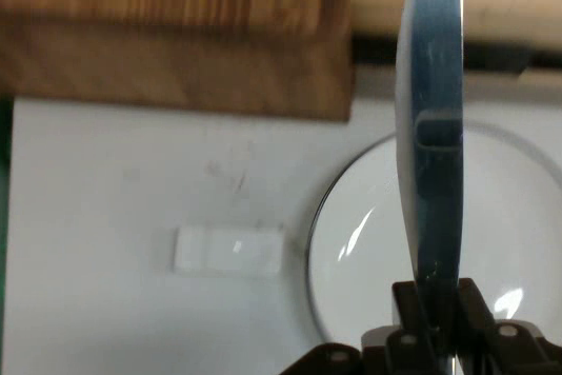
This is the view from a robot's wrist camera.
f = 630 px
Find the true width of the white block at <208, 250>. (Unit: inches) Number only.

1.3

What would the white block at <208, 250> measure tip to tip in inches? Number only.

2.9

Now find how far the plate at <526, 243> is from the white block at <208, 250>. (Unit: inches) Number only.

8.7

